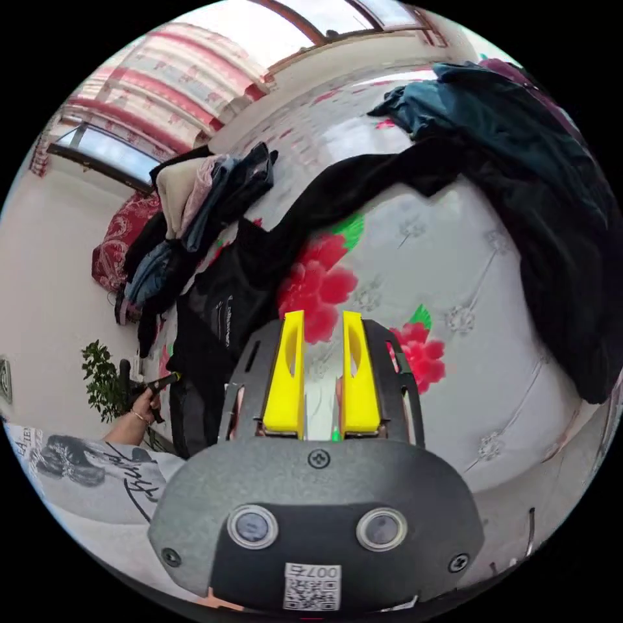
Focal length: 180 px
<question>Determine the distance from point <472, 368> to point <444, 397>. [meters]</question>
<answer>approx. 0.051 m</answer>
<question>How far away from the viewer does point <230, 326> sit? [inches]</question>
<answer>approx. 17.0 in</answer>
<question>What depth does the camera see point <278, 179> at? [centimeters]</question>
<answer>approx. 54.5 cm</answer>
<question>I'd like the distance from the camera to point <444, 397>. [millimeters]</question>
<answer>approx. 180 mm</answer>
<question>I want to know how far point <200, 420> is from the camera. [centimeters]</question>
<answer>approx. 41.0 cm</answer>
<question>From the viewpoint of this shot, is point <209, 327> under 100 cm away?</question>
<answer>yes</answer>
